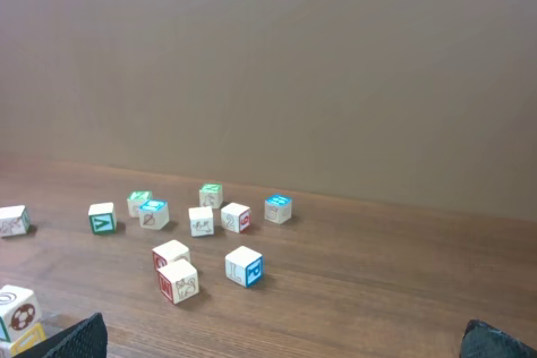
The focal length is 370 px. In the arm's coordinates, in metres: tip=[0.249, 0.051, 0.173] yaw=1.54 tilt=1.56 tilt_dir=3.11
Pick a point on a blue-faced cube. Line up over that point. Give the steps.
Blue-faced cube: pixel (244, 260)
Where the gripper would land: below the image
Error right in the image ≈ -0.038 m
Error up in the image ≈ 0.264 m
Image right, in the arm's axes = (cos(yaw), sin(yaw)) = (cos(1.54), sin(1.54)) = (0.031, 1.000)
Image up, in the arm's axes = (-sin(yaw), cos(yaw)) = (-1.000, 0.031)
Move = error right × image right + error up × image up = -0.038 × (0.031, 1.000) + 0.264 × (-1.000, 0.031) = (-0.265, -0.030) m
New position = tip + move = (0.249, 0.051) + (-0.265, -0.030) = (-0.016, 0.021) m
Length of the move = √((-0.265)² + (-0.030)²) = 0.267 m
Lined up already (within 0.02 m)? 0.267 ≥ 0.02, so no
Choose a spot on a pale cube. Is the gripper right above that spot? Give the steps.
Pale cube: pixel (7, 312)
Where the gripper would land: below the image
Error right in the image ≈ -0.208 m
Error up in the image ≈ 0.145 m
Image right, in the arm's axes = (cos(yaw), sin(yaw)) = (cos(1.54), sin(1.54)) = (0.031, 1.000)
Image up, in the arm's axes = (-sin(yaw), cos(yaw)) = (-1.000, 0.031)
Move = error right × image right + error up × image up = -0.208 × (0.031, 1.000) + 0.145 × (-1.000, 0.031) = (-0.151, -0.204) m
New position = tip + move = (0.249, 0.051) + (-0.151, -0.204) = (0.098, -0.153) m
Length of the move = √((-0.151)² + (-0.204)²) = 0.254 m
Lined up (within 0.02 m)? 0.254 ≥ 0.02, so no
